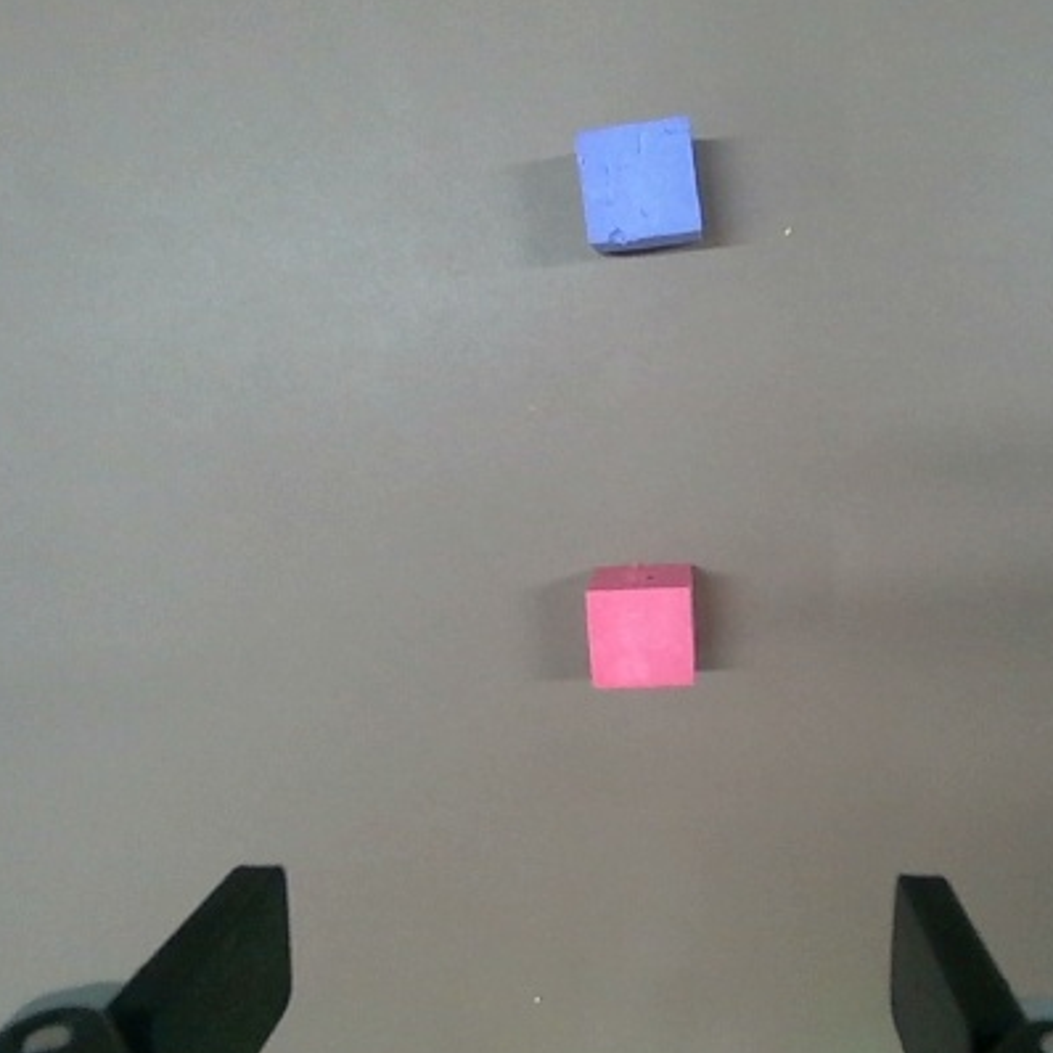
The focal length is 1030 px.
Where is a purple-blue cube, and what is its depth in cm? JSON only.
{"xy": [638, 186], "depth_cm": 54.3}
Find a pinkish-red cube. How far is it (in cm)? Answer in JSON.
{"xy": [638, 631], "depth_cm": 59.4}
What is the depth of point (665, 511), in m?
0.637
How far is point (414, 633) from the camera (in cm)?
65.9
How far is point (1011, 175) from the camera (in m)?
0.590
